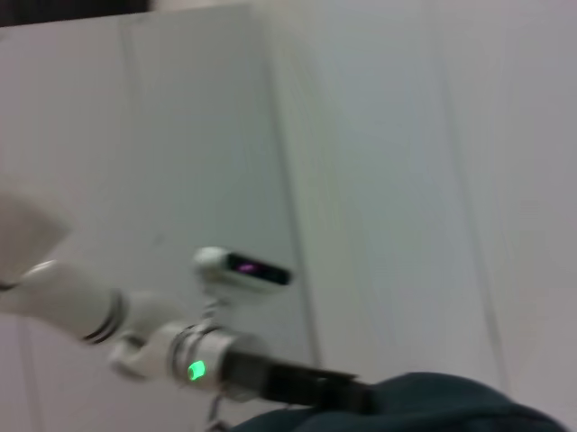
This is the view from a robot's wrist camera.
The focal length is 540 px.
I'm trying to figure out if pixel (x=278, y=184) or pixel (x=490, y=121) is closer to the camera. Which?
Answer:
pixel (x=490, y=121)
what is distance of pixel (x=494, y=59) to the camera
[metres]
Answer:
roughly 0.66 metres
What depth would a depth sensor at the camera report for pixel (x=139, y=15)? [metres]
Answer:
roughly 1.51 metres
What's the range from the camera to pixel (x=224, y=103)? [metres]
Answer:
roughly 1.53 metres
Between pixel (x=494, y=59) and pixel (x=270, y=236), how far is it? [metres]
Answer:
roughly 0.95 metres
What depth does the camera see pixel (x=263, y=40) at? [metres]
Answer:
roughly 1.48 metres
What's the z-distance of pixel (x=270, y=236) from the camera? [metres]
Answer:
roughly 1.53 metres
